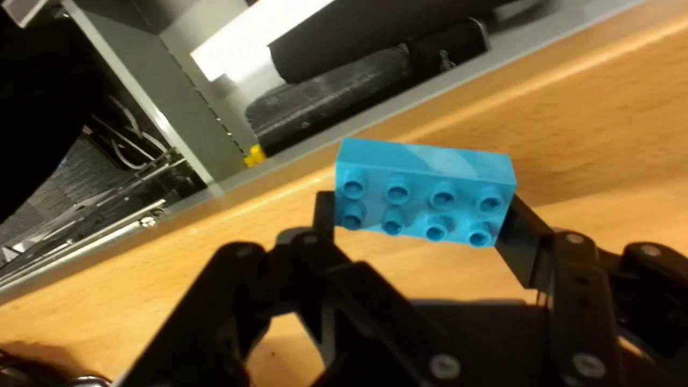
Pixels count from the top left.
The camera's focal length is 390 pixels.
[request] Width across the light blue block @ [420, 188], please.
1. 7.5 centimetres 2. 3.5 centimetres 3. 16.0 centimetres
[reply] 2
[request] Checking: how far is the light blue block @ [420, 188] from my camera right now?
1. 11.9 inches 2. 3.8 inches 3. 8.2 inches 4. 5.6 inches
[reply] 4
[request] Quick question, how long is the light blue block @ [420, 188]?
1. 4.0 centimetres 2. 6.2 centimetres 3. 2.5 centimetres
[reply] 2
